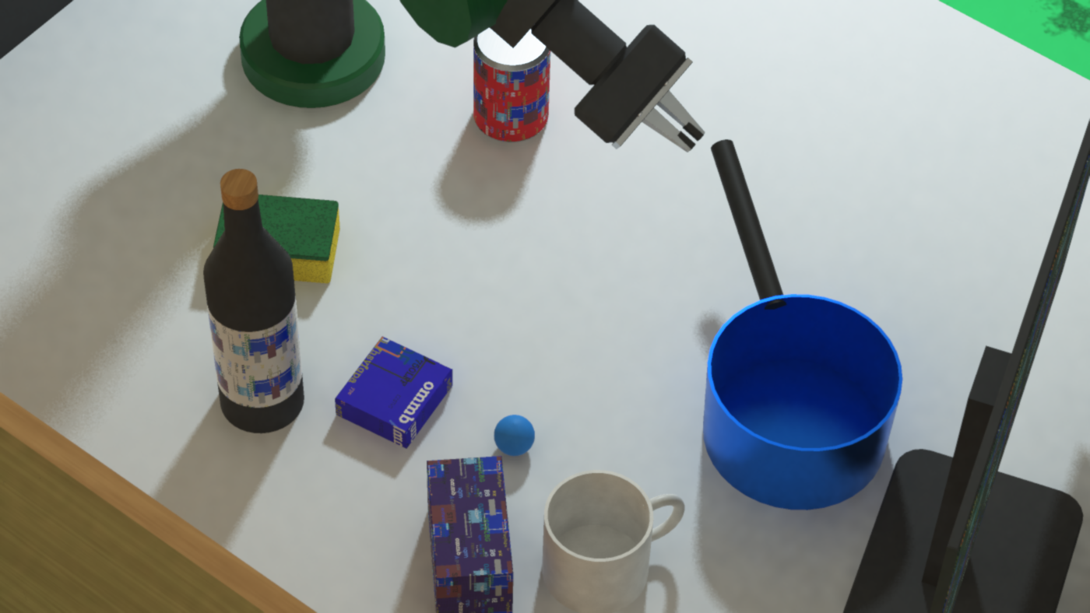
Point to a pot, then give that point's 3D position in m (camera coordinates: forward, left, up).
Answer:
(794, 383), at (2.396, -0.227, -0.070)

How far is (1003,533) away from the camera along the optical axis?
2294 millimetres

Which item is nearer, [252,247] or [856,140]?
[252,247]

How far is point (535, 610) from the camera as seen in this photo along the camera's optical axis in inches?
88.50

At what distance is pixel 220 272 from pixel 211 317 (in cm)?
6.4

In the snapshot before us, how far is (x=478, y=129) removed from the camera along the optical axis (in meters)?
2.58

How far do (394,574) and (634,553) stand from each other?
0.722 ft

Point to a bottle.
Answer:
(253,316)

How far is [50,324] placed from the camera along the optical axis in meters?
2.42

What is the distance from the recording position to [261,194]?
8.112 feet

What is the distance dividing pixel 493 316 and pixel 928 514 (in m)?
0.44

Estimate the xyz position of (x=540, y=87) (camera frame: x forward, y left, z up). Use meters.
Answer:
(2.524, 0.004, 0.210)

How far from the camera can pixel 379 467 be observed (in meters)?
2.33

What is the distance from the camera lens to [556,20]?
2121 millimetres

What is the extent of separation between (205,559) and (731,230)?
96.7 cm

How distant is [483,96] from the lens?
8.308ft

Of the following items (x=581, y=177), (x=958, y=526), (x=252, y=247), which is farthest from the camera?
(x=581, y=177)

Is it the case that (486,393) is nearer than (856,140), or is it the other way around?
(486,393)

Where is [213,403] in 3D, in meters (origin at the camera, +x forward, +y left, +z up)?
(2.374, 0.299, -0.087)
